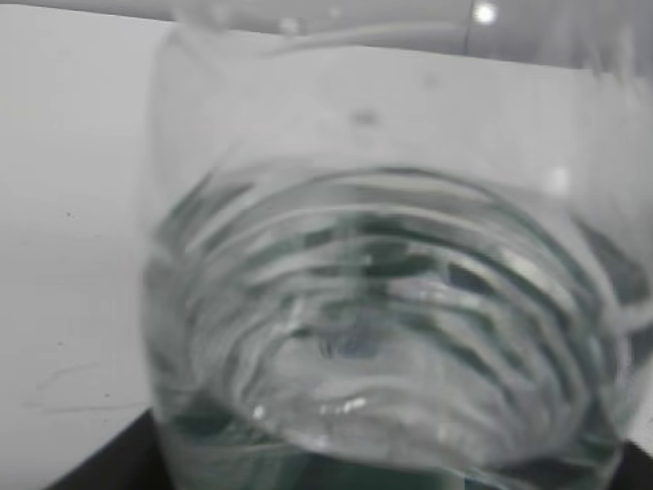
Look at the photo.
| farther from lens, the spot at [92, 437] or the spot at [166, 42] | the spot at [166, 42] |
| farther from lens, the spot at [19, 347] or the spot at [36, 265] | the spot at [36, 265] |
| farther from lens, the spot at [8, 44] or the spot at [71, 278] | the spot at [8, 44] |
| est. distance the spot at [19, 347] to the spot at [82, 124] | 16.8 cm |
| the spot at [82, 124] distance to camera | 33.4 cm |
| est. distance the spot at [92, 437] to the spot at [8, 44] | 35.6 cm |
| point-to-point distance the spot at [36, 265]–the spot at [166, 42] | 24.9 cm |
